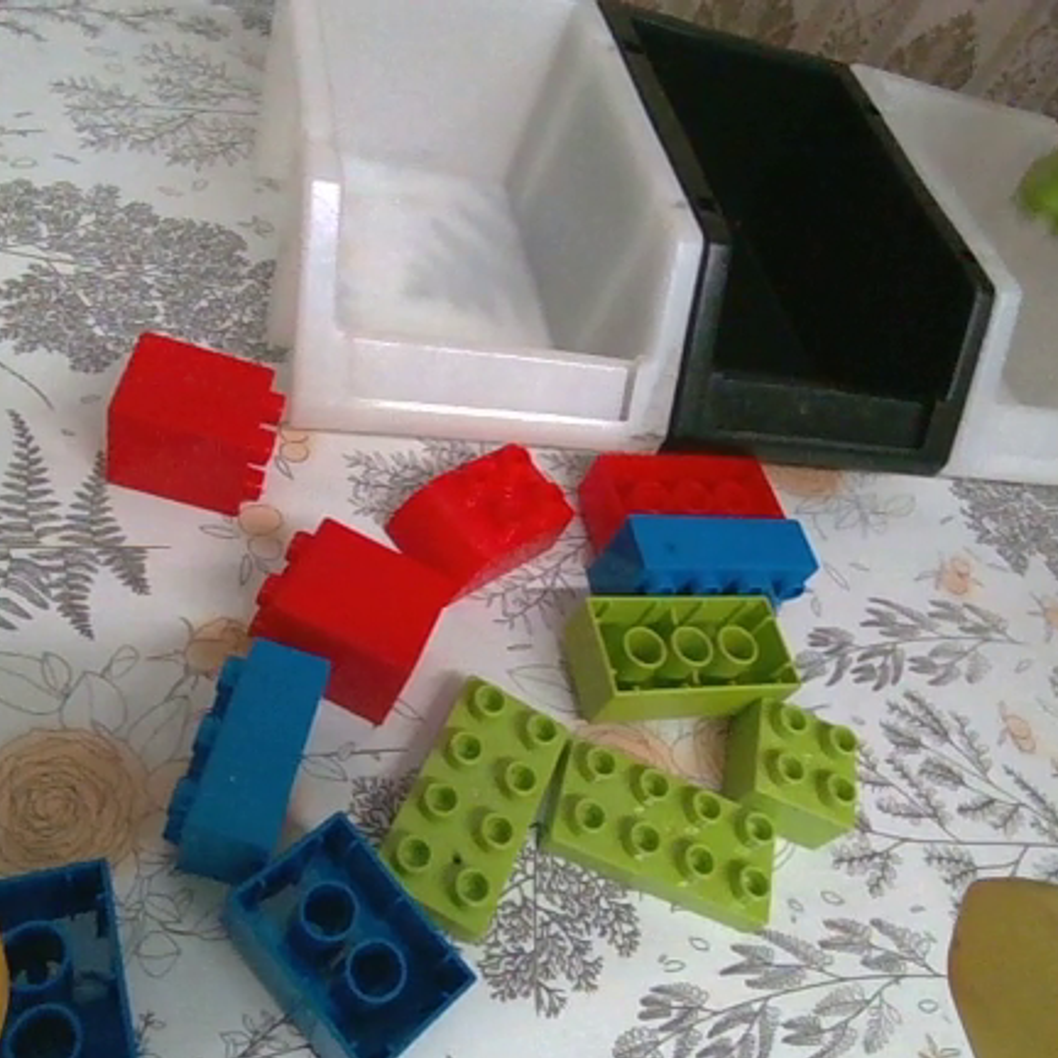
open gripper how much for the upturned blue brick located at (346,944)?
4.7 cm.

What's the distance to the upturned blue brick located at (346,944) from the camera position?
20.9 cm.

